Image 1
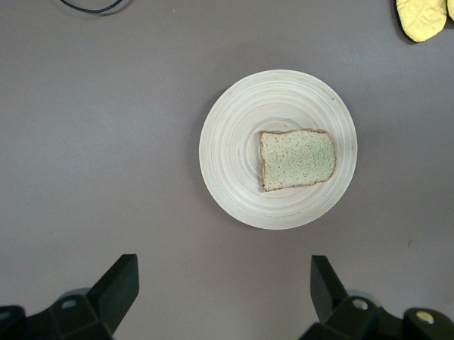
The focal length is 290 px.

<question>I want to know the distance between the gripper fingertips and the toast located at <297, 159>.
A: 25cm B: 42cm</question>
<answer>B: 42cm</answer>
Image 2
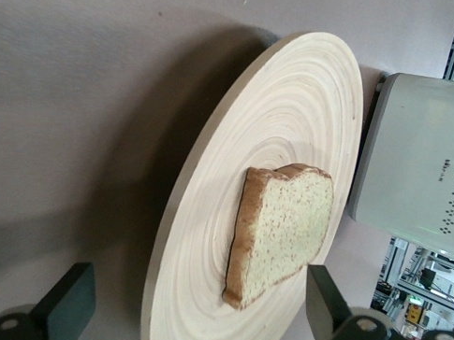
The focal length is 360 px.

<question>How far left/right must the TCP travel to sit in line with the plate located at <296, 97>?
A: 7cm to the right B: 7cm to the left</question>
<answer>A: 7cm to the right</answer>
